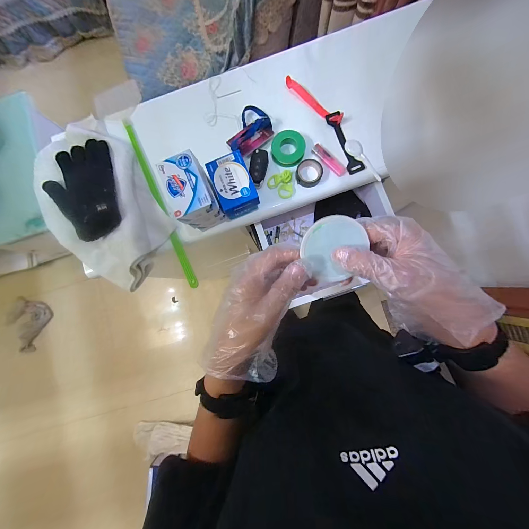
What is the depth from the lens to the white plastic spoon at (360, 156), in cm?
45.9
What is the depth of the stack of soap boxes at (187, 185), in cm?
40.5
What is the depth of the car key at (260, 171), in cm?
45.7
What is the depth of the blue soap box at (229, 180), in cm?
42.5
